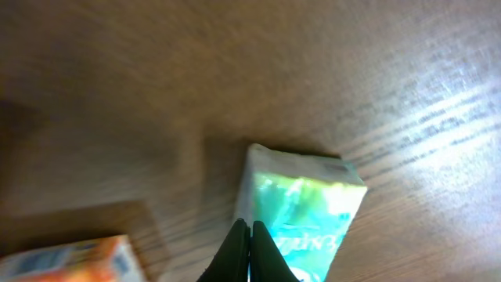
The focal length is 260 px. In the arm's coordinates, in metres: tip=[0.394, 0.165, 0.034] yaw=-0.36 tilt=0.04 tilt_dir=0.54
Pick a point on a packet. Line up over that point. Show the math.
Packet: at (303, 191)
Spot straight below the gripper: (247, 209)
Offset right in the image ≈ 0.023 m
Offset up in the image ≈ 0.010 m
Image right, in the arm's axes = (cos(yaw), sin(yaw)) = (cos(-0.36), sin(-0.36)) = (0.936, -0.352)
Image up, in the arm's axes = (-sin(yaw), cos(yaw)) = (0.352, 0.936)
Move = offset right × image right + offset up × image up = 0.023 × (0.936, -0.352) + 0.010 × (0.352, 0.936) = (0.025, 0.001) m
Goal = tip + move = (0.394, 0.165) + (0.025, 0.001) = (0.419, 0.166) m
Length of the move = √(0.025² + 0.001²) = 0.025 m
Lined up before moving (within 0.02 m)? 0.025 ≥ 0.02, so no
